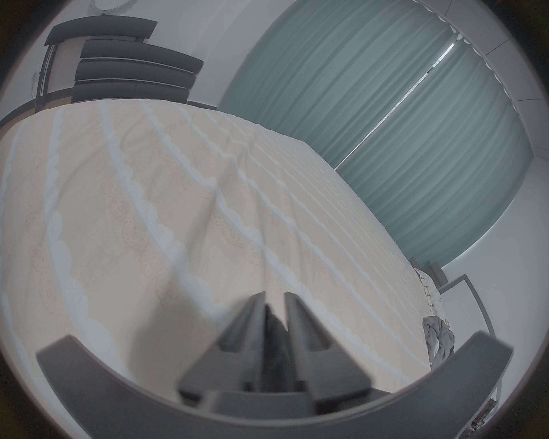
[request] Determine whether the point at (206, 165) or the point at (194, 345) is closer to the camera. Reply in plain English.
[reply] I'd say the point at (194, 345).
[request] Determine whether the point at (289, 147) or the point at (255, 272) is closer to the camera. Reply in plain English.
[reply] I'd say the point at (255, 272).
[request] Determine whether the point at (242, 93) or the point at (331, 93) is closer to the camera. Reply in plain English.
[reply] I'd say the point at (331, 93).
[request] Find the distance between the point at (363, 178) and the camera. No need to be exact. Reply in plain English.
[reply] 1.21 m.
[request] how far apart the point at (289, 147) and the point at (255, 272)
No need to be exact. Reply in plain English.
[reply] Somewhere around 0.55 m.
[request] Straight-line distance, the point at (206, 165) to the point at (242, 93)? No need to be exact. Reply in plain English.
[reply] About 1.87 m, straight-line.
